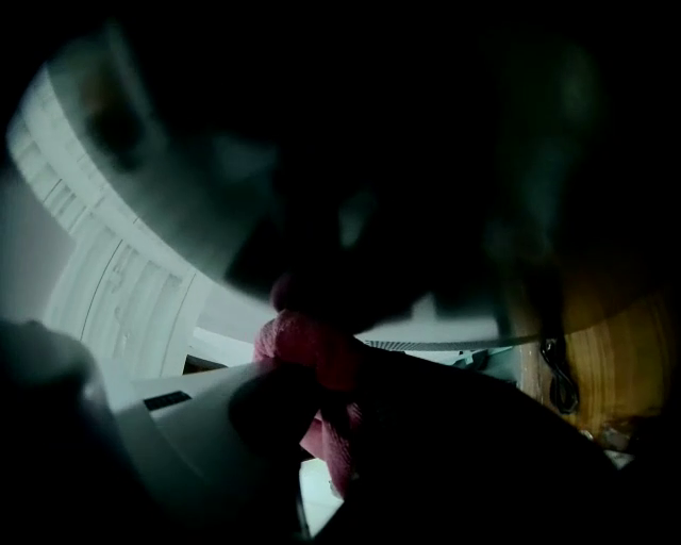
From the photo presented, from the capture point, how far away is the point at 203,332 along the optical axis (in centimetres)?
114.1
